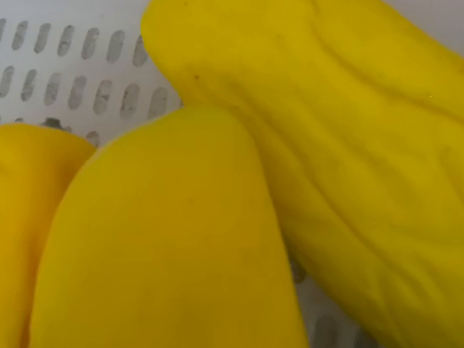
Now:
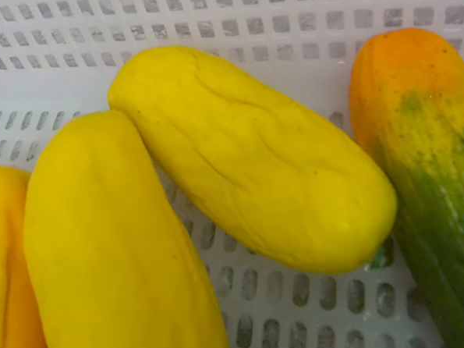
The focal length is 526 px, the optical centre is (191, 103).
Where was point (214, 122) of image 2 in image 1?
[359, 138]
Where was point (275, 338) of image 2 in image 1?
out of view
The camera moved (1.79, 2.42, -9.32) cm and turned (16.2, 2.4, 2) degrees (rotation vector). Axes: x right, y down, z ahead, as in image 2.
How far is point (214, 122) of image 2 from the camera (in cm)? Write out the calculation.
Match in image 1: (359, 138)
Lens distortion: small
Without the rotation = (359, 138) rotated by (-16.2, -2.4, -2) degrees = (348, 287)
Disparity in y = 287 - 122 = 165 px
Pixels from centre = 287 - 103 = 184 px
Depth = (focal length · move down - pixels from centre · move ahead) / disparity = (526 · 2.42 - 184 · (-9.32)) / 165 = (1272.92 - (-1714.88)) / 165 = 2987.8 / 165 = 18.1 cm
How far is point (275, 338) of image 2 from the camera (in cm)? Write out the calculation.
Match in image 1: out of view, so can't triangulate
Depth ≈ 19.0 cm
